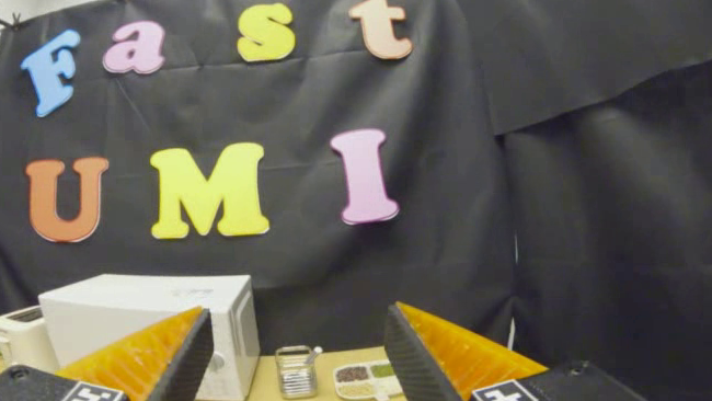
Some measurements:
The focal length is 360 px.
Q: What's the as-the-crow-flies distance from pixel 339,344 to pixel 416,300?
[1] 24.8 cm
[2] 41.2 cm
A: 1
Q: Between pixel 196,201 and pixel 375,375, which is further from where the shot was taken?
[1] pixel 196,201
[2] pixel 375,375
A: 1
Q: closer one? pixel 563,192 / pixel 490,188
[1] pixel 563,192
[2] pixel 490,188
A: 1
